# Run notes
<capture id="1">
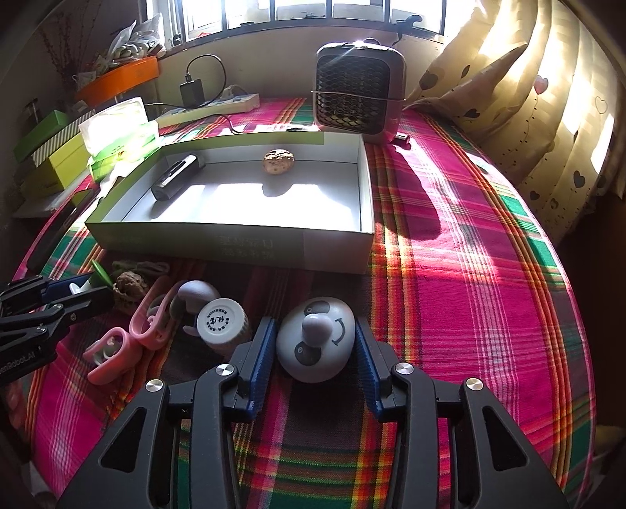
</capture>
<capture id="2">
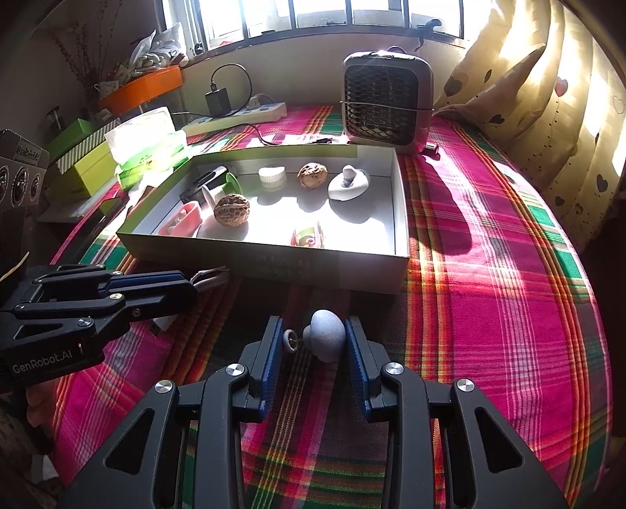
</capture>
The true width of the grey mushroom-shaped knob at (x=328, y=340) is two centimetres.
